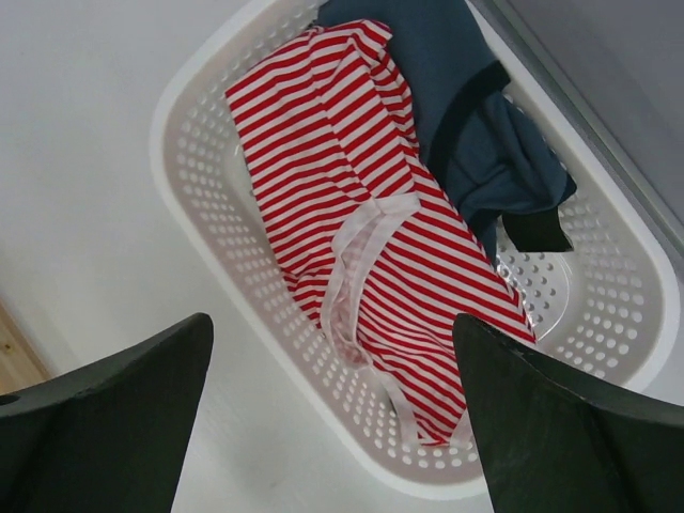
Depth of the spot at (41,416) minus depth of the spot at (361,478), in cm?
-31.1 centimetres
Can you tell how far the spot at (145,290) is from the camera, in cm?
38.6 centimetres
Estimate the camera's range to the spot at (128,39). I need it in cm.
37.8 centimetres
